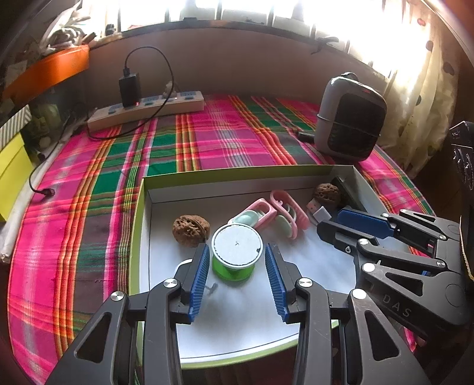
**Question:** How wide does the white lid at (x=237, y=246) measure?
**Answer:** Close to 0.033 m.

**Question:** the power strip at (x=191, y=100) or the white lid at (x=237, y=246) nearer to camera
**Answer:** Looks like the white lid.

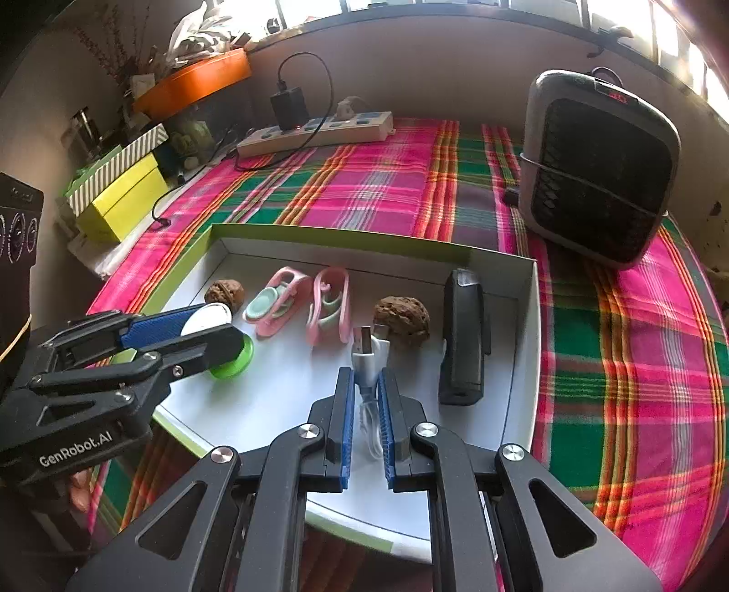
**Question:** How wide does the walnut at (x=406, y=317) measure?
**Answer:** Close to 0.029 m.

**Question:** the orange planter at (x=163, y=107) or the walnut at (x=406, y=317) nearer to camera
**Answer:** Looks like the walnut.

